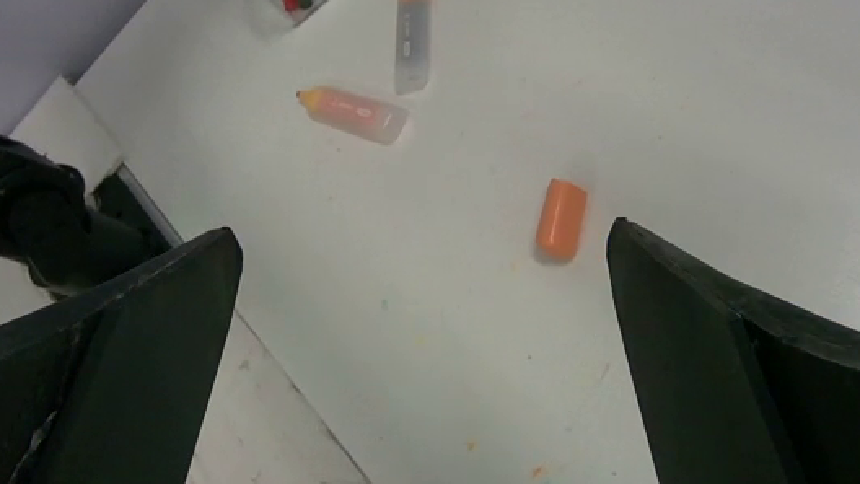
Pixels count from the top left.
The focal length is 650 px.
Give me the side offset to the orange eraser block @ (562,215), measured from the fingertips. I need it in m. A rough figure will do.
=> 0.07 metres to the right, approximately.
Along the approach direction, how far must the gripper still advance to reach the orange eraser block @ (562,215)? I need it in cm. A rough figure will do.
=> About 12 centimetres, forward only.
